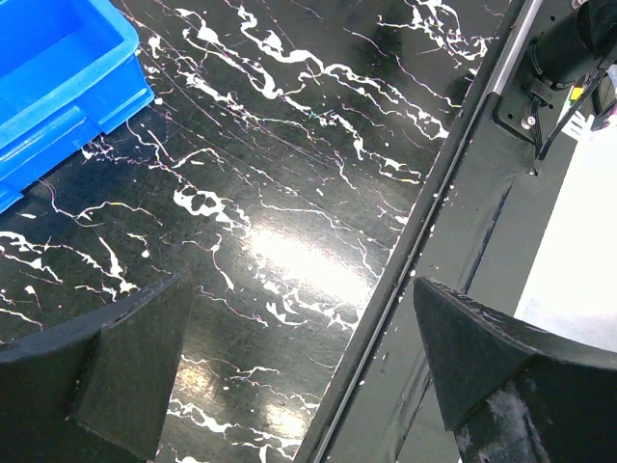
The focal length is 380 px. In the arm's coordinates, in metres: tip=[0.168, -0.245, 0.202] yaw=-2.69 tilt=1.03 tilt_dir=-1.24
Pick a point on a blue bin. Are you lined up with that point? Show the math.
Blue bin: at (45, 79)
Going straight down, the gripper lands at: (260, 288)
Gap right in the picture ≈ -0.187 m
Gap up in the picture ≈ 0.169 m
Picture right, in the arm's axes = (cos(yaw), sin(yaw)) = (cos(-2.69), sin(-2.69)) = (-0.900, -0.436)
Picture up, in the arm's axes = (-sin(yaw), cos(yaw)) = (0.436, -0.900)
Move = gap right × picture right + gap up × picture up = -0.187 × (-0.900, -0.436) + 0.169 × (0.436, -0.900) = (0.242, -0.071) m
New position = tip + move = (0.168, -0.245) + (0.242, -0.071) = (0.410, -0.316) m
Distance to move = √(0.242² + (-0.071)²) = 0.252 m
Lined up (within 0.02 m)? 0.252 ≥ 0.02, so no
